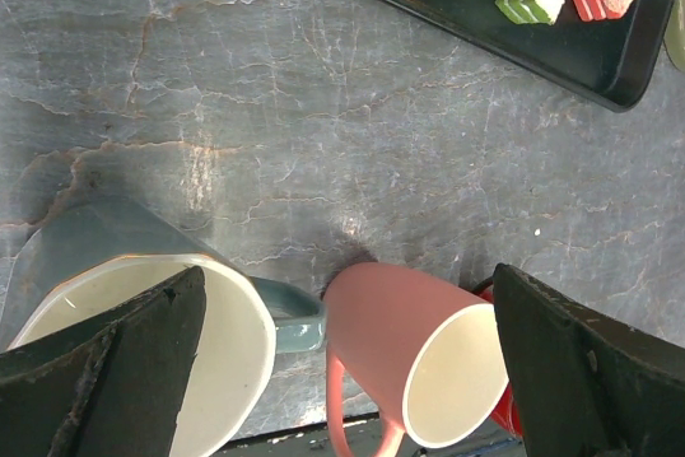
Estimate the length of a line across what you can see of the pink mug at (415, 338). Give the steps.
Physical span ≈ 9.7 cm
Edge pixels: (414, 269), (418, 443)
Span in pixels = √((418 − 414)² + (443 − 269)²) = 174 px
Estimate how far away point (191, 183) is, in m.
0.262
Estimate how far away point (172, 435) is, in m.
0.122
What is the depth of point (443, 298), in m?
0.262
